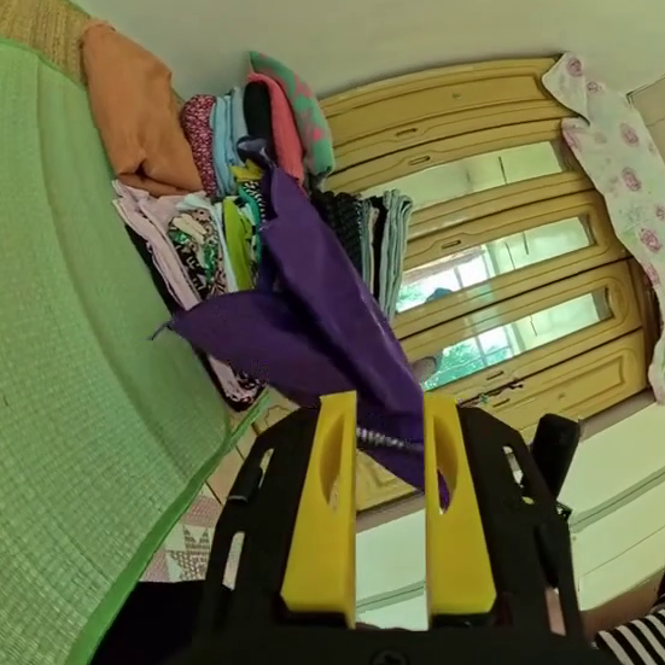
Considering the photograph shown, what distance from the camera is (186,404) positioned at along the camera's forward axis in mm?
507

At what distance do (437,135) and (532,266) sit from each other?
27.67 inches

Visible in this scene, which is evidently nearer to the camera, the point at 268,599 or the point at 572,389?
the point at 268,599

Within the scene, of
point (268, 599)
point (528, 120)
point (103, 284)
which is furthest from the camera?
point (528, 120)

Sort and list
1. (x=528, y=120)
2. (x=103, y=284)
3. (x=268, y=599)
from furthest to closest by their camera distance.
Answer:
(x=528, y=120)
(x=103, y=284)
(x=268, y=599)

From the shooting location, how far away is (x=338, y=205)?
101.8 cm

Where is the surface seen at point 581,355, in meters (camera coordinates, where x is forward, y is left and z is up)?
(1.379, -1.207, -0.059)

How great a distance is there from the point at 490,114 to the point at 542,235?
597 mm

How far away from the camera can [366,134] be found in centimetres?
132.4

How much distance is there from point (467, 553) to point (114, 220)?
65.1cm

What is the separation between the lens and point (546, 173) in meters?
1.296

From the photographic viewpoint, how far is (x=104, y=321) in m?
0.406

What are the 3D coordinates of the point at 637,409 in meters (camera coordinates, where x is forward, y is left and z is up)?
(1.287, -1.603, -0.325)

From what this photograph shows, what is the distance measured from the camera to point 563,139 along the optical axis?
1.230 m

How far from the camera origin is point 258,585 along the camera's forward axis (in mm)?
57

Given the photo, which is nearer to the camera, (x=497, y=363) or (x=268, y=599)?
(x=268, y=599)

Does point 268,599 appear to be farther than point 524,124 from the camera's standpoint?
No

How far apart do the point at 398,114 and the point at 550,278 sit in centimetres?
98.3

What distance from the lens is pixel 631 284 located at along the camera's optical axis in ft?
4.195

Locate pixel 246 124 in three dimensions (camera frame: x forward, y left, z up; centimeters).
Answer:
(96.6, 27.9, 64.6)

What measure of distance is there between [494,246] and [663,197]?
0.996 meters

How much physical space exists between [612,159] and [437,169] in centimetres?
86.3

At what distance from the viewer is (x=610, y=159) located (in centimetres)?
116.6
